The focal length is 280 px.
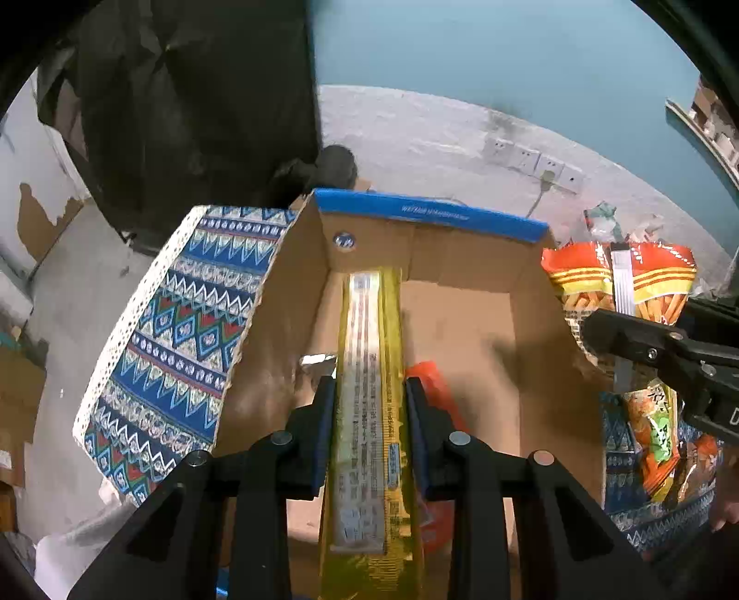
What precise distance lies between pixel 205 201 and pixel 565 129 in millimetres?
923

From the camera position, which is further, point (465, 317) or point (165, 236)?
point (165, 236)

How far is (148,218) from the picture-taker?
0.522 meters

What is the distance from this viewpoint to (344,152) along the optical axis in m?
0.779

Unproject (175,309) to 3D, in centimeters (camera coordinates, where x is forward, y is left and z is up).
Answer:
(29.3, 23.8, 0.3)

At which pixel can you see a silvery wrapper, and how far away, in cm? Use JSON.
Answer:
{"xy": [317, 363], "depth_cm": 24.8}

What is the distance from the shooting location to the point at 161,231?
0.566m

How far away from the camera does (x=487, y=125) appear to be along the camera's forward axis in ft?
2.008

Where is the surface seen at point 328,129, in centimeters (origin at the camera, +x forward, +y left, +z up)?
(75.4, 12.3, 57.2)

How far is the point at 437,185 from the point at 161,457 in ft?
3.119

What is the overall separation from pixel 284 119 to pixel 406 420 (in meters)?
0.732

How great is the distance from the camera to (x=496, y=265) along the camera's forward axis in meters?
0.271

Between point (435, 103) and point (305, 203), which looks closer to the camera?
point (305, 203)

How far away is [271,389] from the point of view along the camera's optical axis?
192 millimetres

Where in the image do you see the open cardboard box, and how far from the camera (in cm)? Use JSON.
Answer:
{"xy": [467, 221], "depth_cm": 23.3}

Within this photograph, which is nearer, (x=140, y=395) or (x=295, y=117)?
(x=140, y=395)

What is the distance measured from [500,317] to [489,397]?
9.4cm

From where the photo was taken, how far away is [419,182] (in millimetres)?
848

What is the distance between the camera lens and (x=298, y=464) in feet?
0.229
